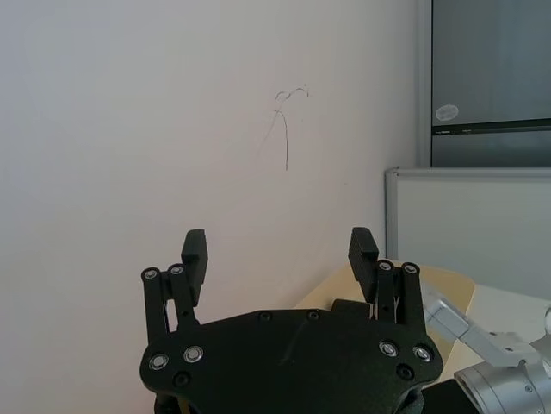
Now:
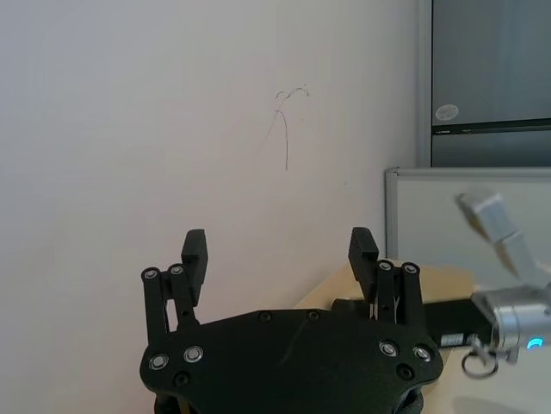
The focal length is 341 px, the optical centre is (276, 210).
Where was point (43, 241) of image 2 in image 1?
[43, 241]
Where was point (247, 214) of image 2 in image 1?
[247, 214]
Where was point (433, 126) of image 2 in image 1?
[433, 126]
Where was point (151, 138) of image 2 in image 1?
[151, 138]
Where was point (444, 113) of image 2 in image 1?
[444, 113]
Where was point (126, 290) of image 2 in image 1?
[126, 290]
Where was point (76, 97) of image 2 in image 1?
[76, 97]
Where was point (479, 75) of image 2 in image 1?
[479, 75]
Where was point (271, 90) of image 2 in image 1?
[271, 91]
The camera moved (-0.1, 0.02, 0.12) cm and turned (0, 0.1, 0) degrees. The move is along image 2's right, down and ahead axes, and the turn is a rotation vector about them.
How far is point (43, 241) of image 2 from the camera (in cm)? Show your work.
Match in image 1: (43, 241)
Lens distortion: small
With the camera's turn undone = (43, 241) rotated by (0, -0.1, 0) degrees = (42, 241)
Shift in x = 42 - 43 = -1 px, too small to triangulate
Depth by eye ~ 34.0 cm
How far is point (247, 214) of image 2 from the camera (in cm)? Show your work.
Match in image 1: (247, 214)
Lens distortion: small
With the camera's turn undone = (247, 214) rotated by (0, -0.1, 0) degrees = (246, 214)
Shift in x = 246 - 247 = -1 px, too small to triangulate
Depth by eye ~ 55.8 cm
